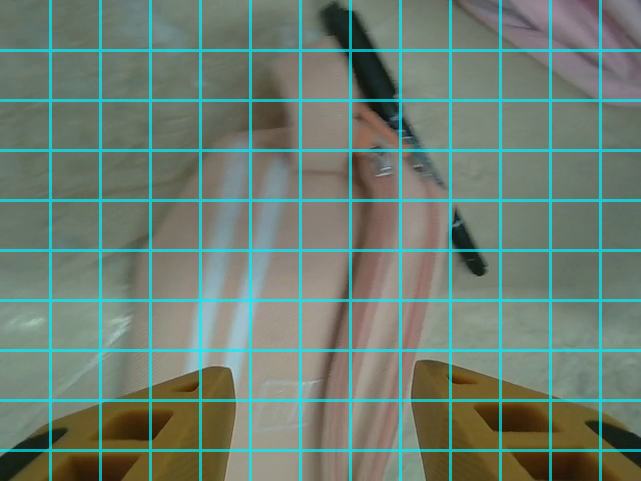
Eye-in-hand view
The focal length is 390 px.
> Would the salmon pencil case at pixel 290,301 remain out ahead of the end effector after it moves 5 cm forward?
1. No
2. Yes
2.
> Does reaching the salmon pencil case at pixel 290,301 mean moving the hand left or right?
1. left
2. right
1.
